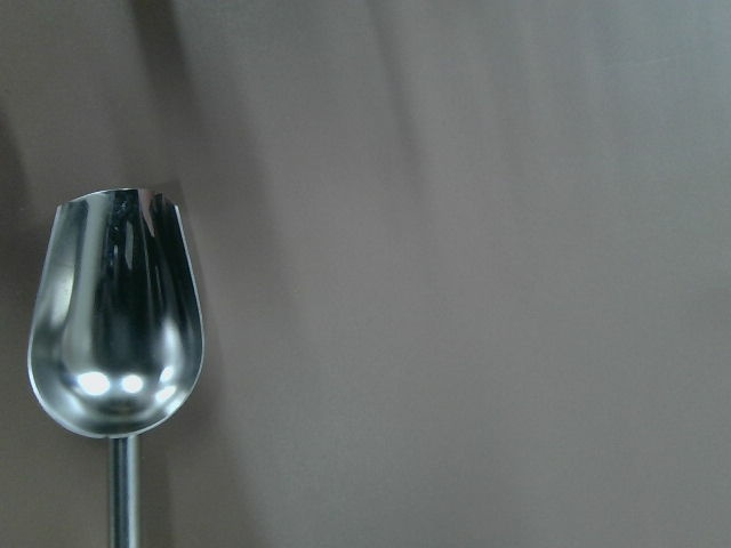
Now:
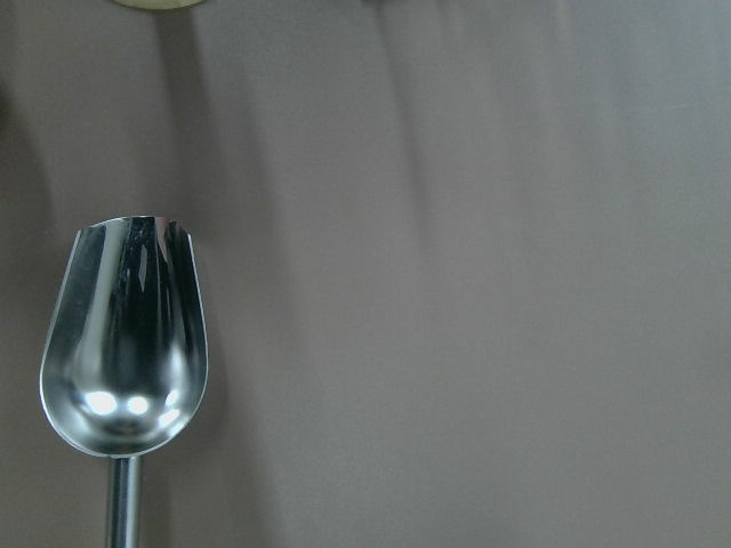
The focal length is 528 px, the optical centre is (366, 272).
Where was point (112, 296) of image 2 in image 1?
[99, 273]
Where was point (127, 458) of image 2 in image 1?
[125, 437]
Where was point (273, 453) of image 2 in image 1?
[273, 425]
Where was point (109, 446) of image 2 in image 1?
[105, 427]
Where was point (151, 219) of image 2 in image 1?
[134, 192]
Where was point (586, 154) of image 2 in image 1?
[576, 111]
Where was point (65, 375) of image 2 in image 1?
[54, 357]
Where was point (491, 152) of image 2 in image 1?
[481, 111]
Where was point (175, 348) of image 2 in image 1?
[167, 324]
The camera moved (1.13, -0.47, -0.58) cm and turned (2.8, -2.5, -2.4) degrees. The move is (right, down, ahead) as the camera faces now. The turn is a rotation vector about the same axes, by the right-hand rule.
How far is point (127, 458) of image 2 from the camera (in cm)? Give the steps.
In image 1: (125, 437)
Lens distortion: small
Without the rotation = (125, 437) rotated by (-2.8, 2.5, 2.4) degrees = (142, 453)
Disparity in x = 142 - 127 = 15 px
Pixels from centre = 142 - 366 = -224 px
Depth = (focal length * move right - pixels from centre * move ahead) / disparity = (528 * 1.13 - (-224) * (-0.58)) / 15 = (596.64 - 129.92) / 15 = 466.72 / 15 = 31.1 cm
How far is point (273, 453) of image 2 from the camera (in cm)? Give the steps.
In image 1: (273, 425)
Lens distortion: small
Without the rotation = (273, 425) rotated by (-2.8, 2.5, 2.4) degrees = (288, 449)
Disparity in x = 288 - 273 = 15 px
Pixels from centre = 288 - 366 = -78 px
Depth = (focal length * move right - pixels from centre * move ahead) / disparity = (528 * 1.13 - (-78) * (-0.58)) / 15 = (596.64 - 45.24) / 15 = 551.4 / 15 = 36.8 cm
